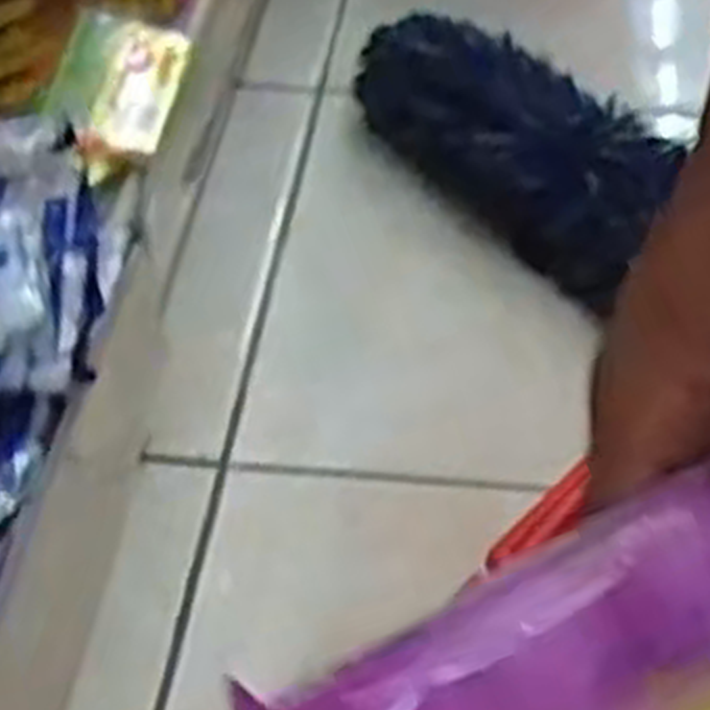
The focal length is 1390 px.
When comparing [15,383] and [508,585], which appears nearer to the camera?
[508,585]

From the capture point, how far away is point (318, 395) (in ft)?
2.88

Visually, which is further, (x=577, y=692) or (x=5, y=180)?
(x=5, y=180)

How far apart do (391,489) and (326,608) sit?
0.11 meters

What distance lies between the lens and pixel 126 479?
0.82 m

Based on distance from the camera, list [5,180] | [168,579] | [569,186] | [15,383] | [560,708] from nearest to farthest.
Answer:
[560,708]
[15,383]
[5,180]
[168,579]
[569,186]

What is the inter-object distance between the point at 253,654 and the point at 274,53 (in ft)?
2.72

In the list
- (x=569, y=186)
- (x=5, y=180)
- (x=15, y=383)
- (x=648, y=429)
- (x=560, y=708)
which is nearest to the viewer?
(x=560, y=708)

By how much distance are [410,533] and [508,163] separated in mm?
282

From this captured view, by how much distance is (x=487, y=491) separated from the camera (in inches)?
32.18

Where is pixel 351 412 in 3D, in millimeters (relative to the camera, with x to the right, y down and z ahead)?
(-1, 36, 873)

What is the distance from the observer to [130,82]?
81.3 centimetres

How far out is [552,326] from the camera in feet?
3.03

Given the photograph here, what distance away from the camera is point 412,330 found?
3.008ft

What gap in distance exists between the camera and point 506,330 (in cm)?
92.0

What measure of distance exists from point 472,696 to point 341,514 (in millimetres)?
561

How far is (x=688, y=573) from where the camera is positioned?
0.27 m

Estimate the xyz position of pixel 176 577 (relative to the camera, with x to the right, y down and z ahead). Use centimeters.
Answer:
(-10.1, 12.7, 80.5)

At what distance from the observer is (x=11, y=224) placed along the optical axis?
2.166 ft

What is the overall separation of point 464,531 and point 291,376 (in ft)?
0.53

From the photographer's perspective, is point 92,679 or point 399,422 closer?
point 92,679

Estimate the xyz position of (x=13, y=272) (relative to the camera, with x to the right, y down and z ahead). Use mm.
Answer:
(-154, -38, 643)

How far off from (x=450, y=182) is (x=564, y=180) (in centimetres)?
8.7
